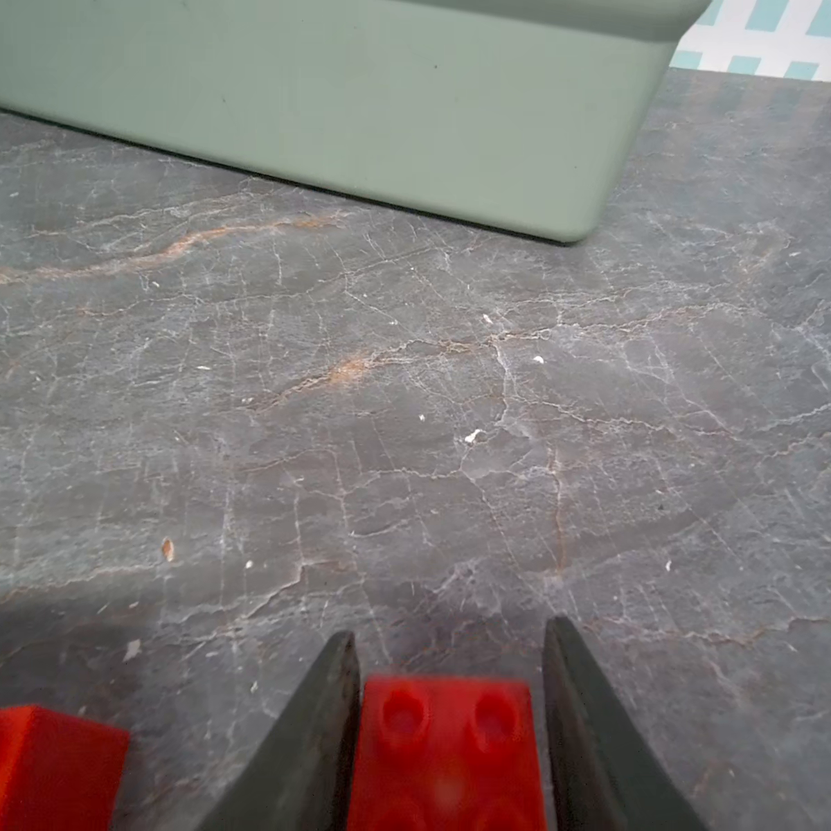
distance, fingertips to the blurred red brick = 2 centimeters
